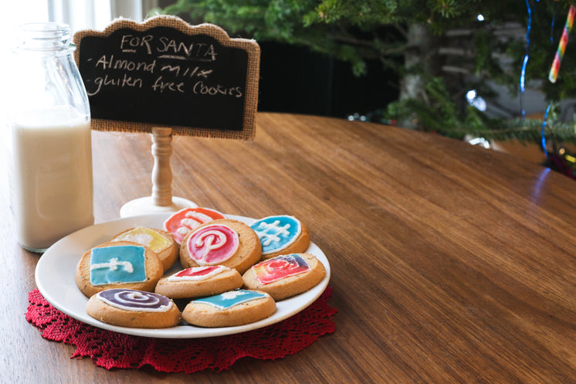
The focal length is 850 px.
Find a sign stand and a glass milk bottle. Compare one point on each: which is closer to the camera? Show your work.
Sign stand: pixel (168, 90), depth ~ 73.1 cm
Glass milk bottle: pixel (49, 138), depth ~ 64.1 cm
Compare the depths: 64.1 < 73.1
Closer to the camera: glass milk bottle
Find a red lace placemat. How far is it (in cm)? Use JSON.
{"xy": [181, 349], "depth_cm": 54.7}
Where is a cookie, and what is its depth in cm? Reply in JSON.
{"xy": [133, 309], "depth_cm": 53.5}
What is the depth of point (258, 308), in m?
0.55
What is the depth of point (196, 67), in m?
0.73
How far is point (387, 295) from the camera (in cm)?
63.3
